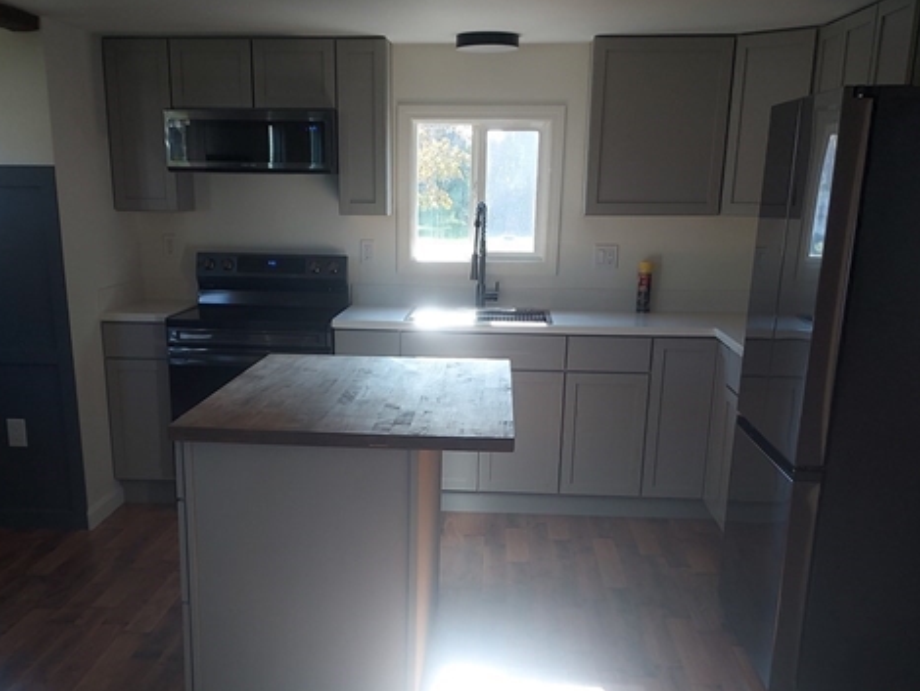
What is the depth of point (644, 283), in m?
5.07
